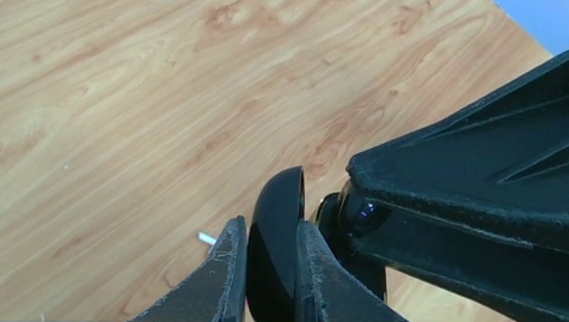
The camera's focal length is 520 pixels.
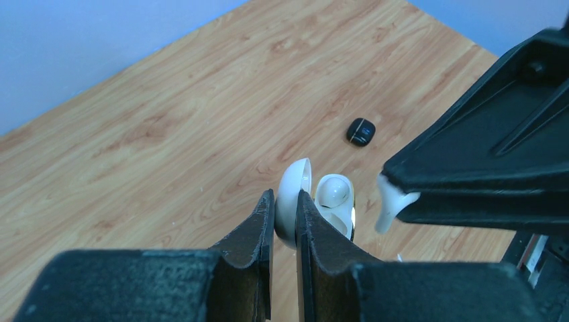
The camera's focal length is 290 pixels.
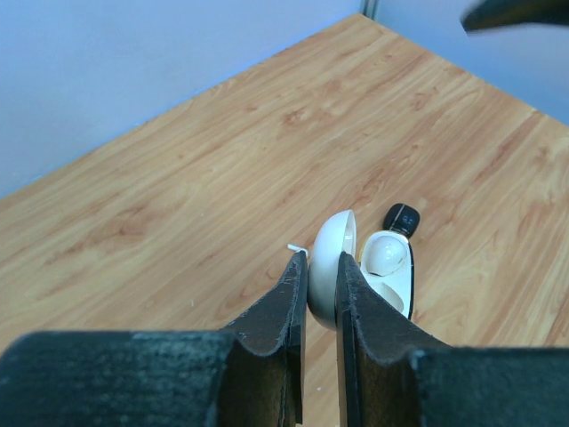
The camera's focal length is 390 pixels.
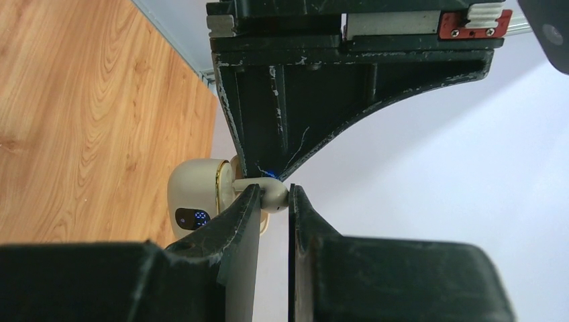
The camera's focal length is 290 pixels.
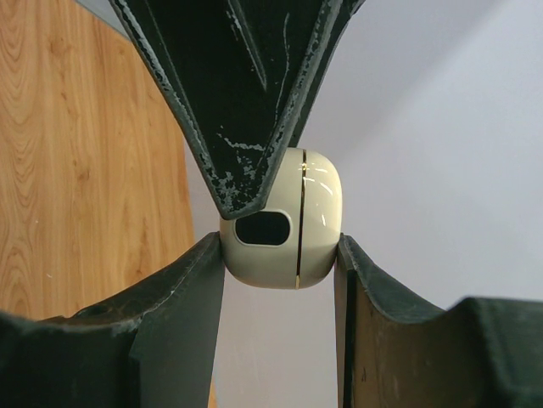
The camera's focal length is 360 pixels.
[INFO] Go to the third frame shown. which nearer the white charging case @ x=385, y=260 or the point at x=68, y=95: the white charging case @ x=385, y=260
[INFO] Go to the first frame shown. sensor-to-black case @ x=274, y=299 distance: 0.129 m
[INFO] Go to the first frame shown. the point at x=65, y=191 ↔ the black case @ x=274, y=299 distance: 0.344 m
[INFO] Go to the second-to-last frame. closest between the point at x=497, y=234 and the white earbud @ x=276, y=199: the white earbud @ x=276, y=199
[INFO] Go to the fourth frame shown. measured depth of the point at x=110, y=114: 0.457 m
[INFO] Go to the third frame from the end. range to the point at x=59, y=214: 0.534 m
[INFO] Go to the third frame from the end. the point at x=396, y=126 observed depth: 0.643 m
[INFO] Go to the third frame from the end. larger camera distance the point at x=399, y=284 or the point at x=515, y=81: the point at x=515, y=81
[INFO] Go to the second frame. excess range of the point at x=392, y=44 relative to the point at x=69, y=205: 0.220 m
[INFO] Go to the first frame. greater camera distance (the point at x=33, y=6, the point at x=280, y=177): the point at x=33, y=6
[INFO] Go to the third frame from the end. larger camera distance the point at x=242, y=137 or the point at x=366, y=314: the point at x=242, y=137
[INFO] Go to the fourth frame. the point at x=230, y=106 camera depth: 0.125 m
